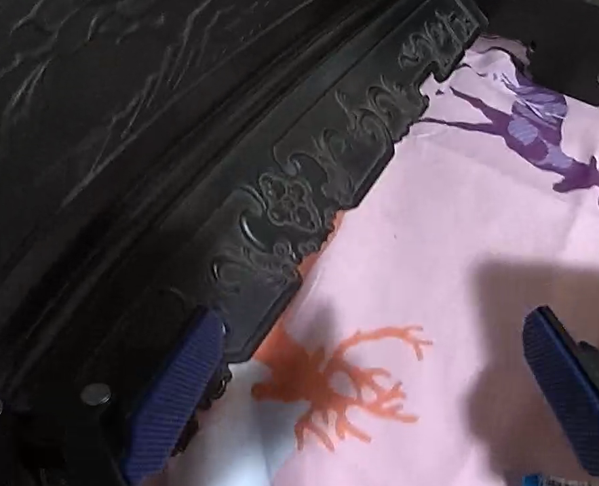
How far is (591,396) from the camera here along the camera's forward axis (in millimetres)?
68

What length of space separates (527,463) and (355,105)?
25.2 cm

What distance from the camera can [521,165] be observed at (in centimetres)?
31.4

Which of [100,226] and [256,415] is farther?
[256,415]

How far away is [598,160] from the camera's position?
0.300 m

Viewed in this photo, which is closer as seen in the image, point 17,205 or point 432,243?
point 17,205

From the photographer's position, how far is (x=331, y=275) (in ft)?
0.934

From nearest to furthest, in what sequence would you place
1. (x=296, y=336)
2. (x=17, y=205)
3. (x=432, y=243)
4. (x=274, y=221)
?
1. (x=17, y=205)
2. (x=274, y=221)
3. (x=296, y=336)
4. (x=432, y=243)

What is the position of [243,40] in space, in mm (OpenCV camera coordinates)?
(-30, -97, 185)

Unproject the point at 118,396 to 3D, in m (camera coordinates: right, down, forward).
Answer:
(-0.040, 0.034, 0.081)

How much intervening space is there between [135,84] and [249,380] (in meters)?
0.185

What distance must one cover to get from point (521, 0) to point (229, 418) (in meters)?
0.436

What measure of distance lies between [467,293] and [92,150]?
238 mm

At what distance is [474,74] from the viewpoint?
0.374 m

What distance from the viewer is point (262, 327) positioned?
216 mm

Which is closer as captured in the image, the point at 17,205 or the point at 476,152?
the point at 17,205

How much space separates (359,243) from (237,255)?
0.113 m

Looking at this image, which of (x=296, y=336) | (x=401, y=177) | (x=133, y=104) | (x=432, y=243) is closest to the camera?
(x=133, y=104)

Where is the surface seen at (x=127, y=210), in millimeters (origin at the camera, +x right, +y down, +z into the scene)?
(-76, -12, 173)

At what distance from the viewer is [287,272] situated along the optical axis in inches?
8.89

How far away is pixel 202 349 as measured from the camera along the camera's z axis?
0.109 metres

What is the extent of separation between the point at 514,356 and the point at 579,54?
30.6 cm

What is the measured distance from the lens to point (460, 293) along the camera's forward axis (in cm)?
26.5
